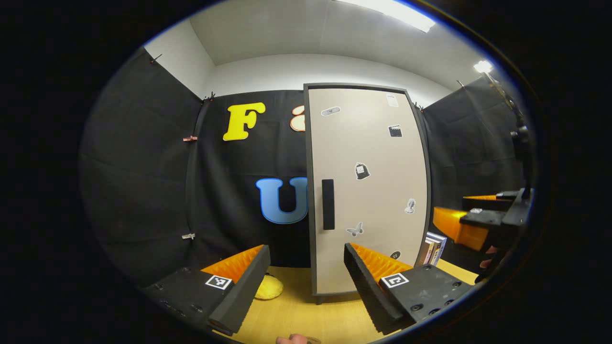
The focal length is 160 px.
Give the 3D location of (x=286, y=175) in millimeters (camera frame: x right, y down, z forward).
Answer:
(-95, 7, 817)

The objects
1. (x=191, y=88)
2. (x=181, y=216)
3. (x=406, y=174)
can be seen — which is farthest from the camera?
(x=191, y=88)

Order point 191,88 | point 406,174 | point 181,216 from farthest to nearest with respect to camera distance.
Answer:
point 191,88 > point 181,216 > point 406,174

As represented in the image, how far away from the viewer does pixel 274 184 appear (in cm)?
79.9

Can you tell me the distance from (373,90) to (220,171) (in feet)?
2.90

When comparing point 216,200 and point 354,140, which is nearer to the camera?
point 354,140

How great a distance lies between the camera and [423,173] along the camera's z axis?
35.5 cm

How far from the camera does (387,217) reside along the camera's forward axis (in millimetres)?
359

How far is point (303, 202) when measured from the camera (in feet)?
2.59

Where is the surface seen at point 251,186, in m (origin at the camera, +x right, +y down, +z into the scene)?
(-0.288, 0.076, 0.801)

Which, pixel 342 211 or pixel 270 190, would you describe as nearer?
pixel 342 211

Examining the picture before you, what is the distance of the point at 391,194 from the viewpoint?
0.36 metres

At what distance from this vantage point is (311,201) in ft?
1.27

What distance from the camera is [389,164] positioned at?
1.222 ft

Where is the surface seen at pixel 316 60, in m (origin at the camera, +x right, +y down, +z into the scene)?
(0.109, -1.175, 1.023)

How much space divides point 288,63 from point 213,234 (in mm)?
1626

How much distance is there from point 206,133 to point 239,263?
39.91 inches

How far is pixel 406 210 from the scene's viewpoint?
0.35m

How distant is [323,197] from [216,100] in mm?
1113

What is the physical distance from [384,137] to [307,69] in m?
1.11

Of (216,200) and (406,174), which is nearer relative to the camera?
(406,174)

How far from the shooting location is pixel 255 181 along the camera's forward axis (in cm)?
80.7

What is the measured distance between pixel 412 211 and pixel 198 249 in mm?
1098
